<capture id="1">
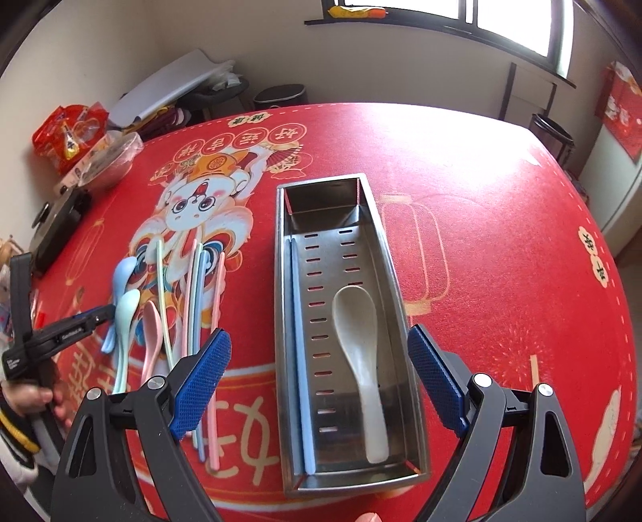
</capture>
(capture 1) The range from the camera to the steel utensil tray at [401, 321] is 166 mm.
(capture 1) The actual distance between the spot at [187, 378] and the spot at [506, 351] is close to 249 mm.
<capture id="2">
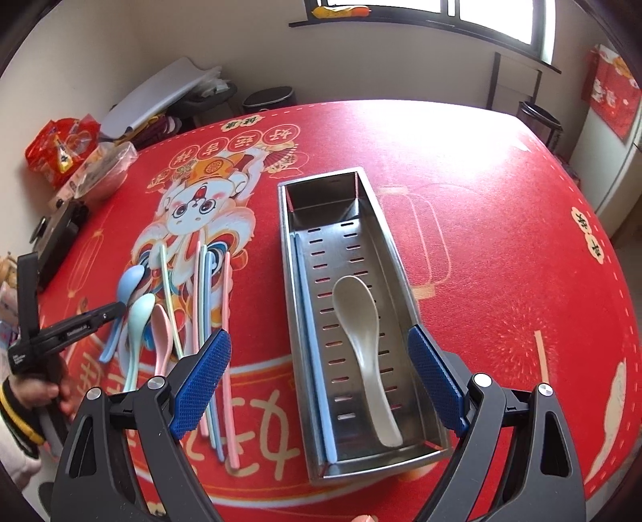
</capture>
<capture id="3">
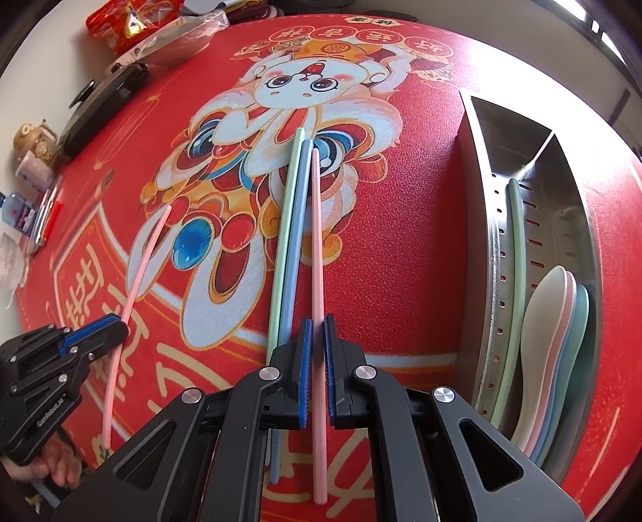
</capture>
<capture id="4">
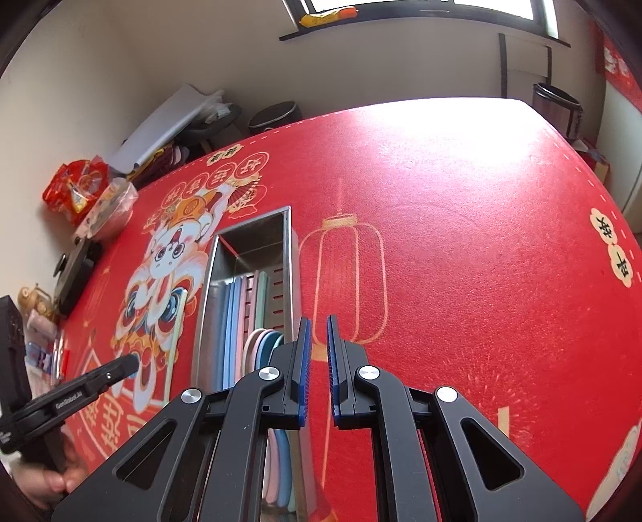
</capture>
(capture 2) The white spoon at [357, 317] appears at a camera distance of 200 mm.
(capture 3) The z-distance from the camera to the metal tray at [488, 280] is 84 mm.
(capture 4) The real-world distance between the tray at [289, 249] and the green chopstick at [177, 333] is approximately 179 mm.
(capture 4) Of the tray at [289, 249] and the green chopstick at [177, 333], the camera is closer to the tray.
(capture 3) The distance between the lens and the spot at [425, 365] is 113 mm.
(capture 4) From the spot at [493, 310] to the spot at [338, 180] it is 239 mm.
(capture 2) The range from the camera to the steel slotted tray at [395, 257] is 195 mm.
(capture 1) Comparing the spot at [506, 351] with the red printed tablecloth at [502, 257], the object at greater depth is the red printed tablecloth at [502, 257].
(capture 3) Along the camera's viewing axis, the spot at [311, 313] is 131 mm out.
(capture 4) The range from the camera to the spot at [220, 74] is 876 mm.
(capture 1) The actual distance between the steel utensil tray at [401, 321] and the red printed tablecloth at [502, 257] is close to 168 mm.
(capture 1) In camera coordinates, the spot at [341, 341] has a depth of 202 mm.
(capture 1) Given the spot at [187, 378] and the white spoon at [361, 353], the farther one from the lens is the white spoon at [361, 353].
